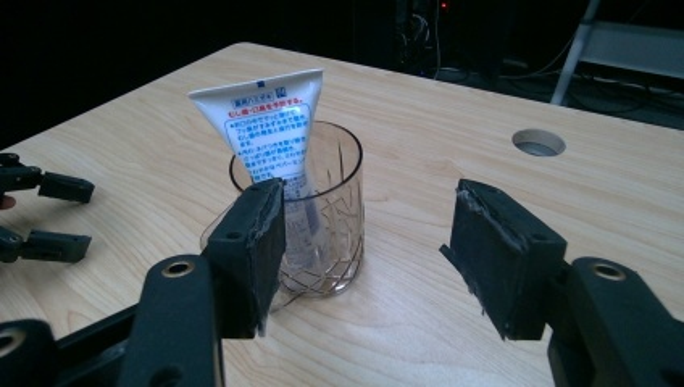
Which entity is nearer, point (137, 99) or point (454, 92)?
point (454, 92)

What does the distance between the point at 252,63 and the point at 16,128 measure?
478 millimetres

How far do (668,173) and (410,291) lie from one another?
267 millimetres

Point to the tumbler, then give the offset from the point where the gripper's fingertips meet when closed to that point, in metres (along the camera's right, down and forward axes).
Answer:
[323,234], offset (-0.019, 0.015, 0.087)

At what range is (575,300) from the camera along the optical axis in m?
0.065

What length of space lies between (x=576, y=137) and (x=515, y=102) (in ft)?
0.284

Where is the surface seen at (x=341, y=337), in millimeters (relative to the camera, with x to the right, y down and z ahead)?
(0, 92, 224)

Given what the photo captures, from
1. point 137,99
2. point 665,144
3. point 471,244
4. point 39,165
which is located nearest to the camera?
point 471,244

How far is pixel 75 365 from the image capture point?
6.2cm

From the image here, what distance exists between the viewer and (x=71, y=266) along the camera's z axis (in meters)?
0.286

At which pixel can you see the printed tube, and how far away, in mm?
(270, 121), 168 mm

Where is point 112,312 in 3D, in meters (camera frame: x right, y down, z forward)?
(-0.166, 0.085, 0.252)

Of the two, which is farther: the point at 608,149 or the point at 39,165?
the point at 39,165

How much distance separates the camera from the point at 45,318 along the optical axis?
25.3cm

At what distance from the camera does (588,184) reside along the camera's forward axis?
0.308 m

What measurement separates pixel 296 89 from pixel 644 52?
1.631 m

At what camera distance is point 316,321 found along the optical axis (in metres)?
0.233

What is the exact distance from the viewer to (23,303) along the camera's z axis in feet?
0.866

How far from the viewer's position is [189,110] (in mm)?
470
